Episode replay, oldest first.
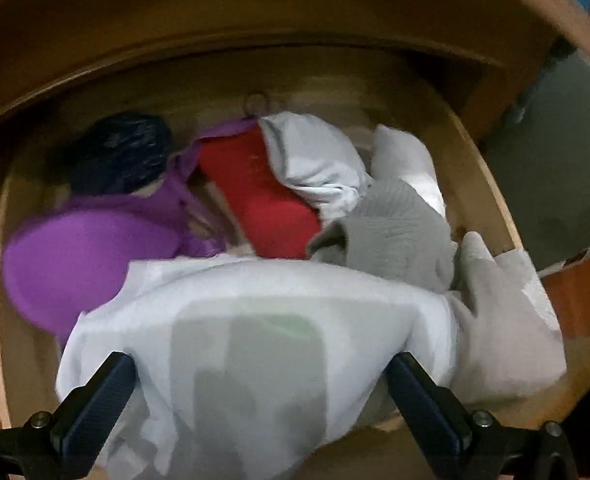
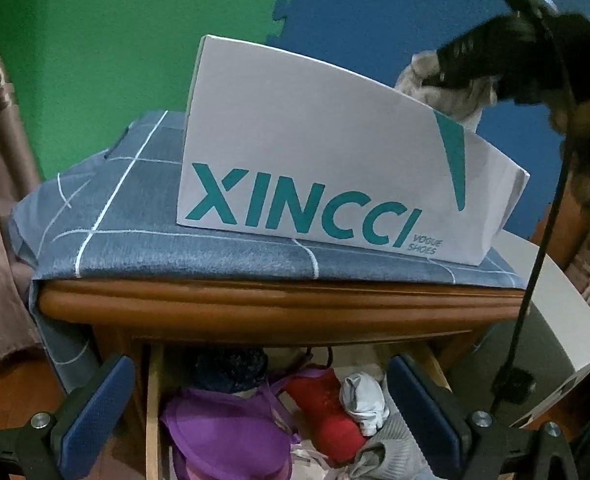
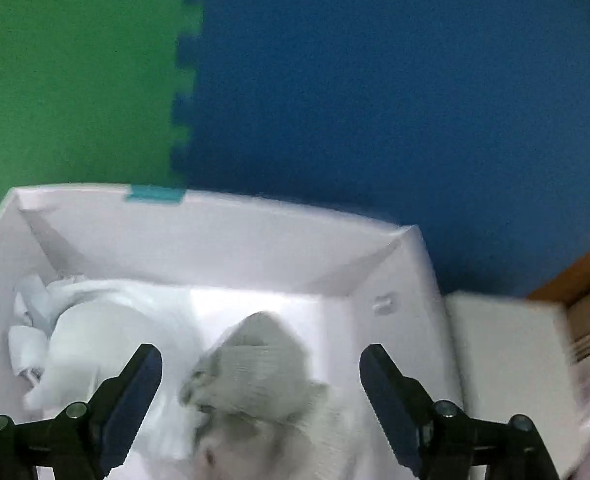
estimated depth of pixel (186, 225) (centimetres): 19.1
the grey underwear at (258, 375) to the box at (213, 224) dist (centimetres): 10.3
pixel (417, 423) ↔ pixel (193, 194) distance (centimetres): 16.7
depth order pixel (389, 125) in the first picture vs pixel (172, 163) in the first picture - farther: pixel (389, 125) in the first picture
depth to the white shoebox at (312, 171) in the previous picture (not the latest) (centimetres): 17.6
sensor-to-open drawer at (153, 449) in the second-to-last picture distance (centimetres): 18.0
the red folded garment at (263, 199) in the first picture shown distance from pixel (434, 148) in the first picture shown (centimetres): 16.9
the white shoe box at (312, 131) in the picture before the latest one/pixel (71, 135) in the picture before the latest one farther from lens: pixel (71, 135) in the picture before the latest one
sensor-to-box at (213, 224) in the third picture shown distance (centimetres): 19.3
